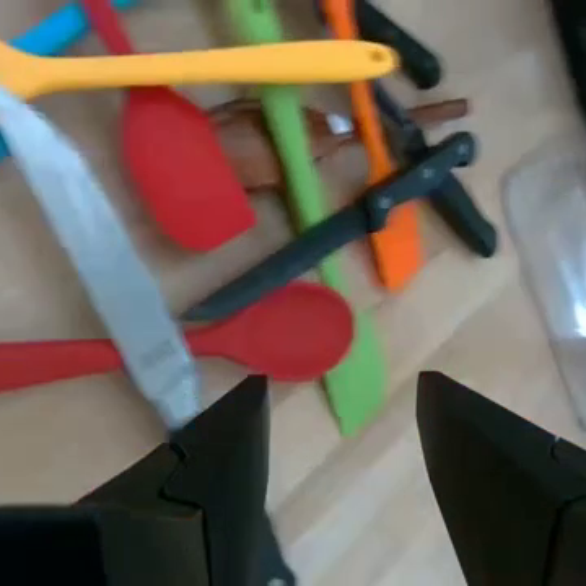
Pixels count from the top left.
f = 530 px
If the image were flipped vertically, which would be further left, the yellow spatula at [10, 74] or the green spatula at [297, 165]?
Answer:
the yellow spatula
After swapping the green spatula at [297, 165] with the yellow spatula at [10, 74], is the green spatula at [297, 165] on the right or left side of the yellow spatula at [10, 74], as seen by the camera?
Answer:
left
